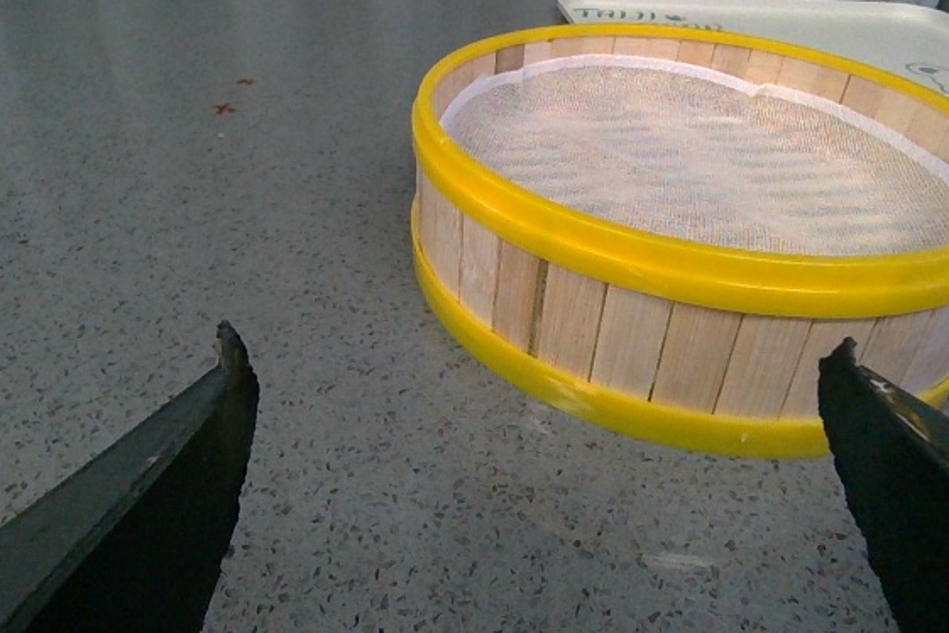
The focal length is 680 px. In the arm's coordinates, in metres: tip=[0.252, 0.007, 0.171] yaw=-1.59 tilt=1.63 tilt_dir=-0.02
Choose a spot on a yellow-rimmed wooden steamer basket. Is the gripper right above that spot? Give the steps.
Yellow-rimmed wooden steamer basket: pixel (677, 341)
Where the gripper would land: below the picture
Gap right in the picture: about 0.048 m
Gap up in the picture: about 0.068 m
Picture right, in the arm's axes = (cos(yaw), sin(yaw)) = (cos(-1.59), sin(-1.59)) = (-0.019, -1.000)
Picture up, in the arm's axes = (-sin(yaw), cos(yaw)) = (1.000, -0.019)
Move = gap right * picture right + gap up * picture up = 0.048 * (-0.019, -1.000) + 0.068 * (1.000, -0.019) = (0.067, -0.049) m
New position = tip + move = (0.252, 0.007) + (0.067, -0.049) = (0.319, -0.042) m
Length of the move = sqrt(0.067^2 + (-0.049)^2) = 0.083 m
Lined up (within 0.02 m)? 0.083 >= 0.02, so no
